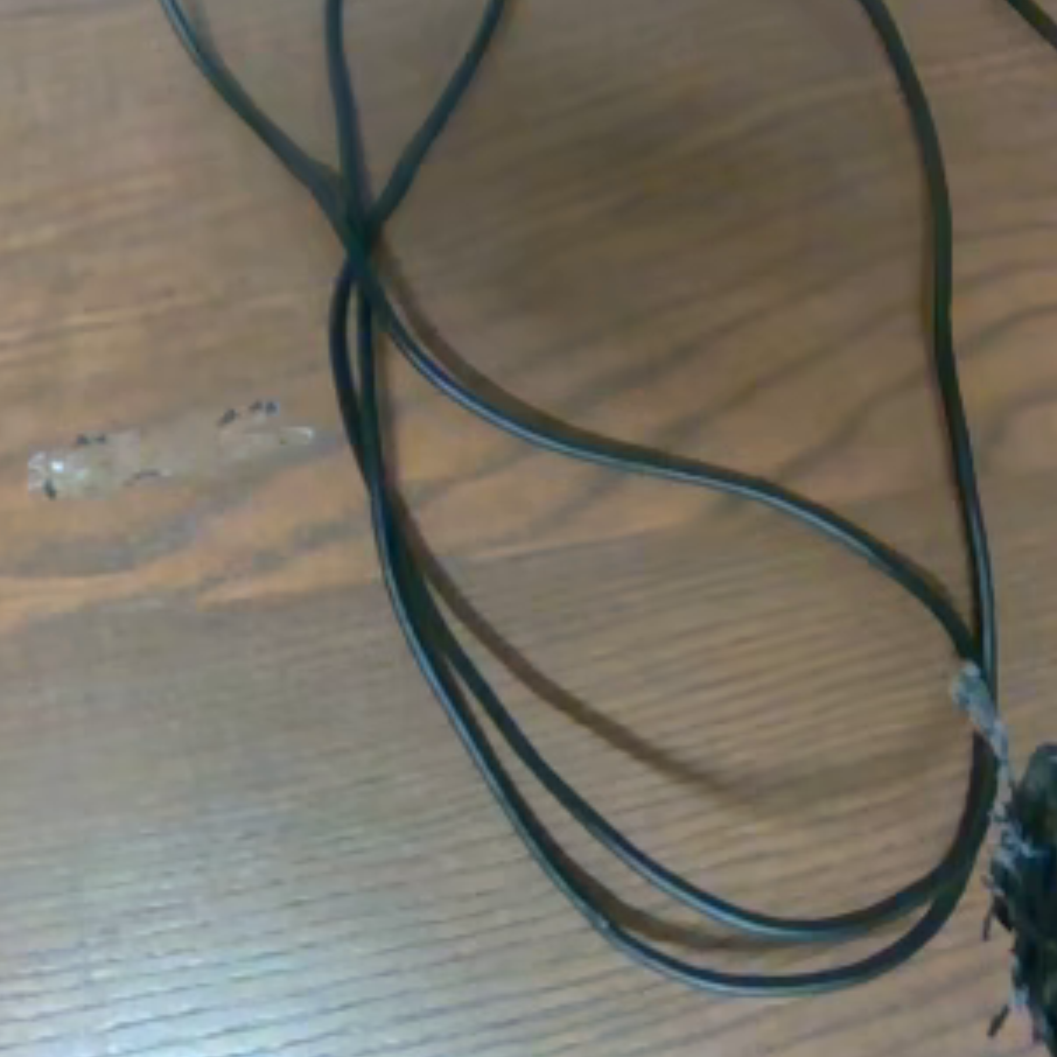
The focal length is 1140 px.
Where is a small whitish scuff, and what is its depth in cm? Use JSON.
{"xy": [204, 442], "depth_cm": 32.3}
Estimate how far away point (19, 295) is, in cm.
33.5
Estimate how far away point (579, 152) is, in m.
0.337
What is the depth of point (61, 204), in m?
0.341
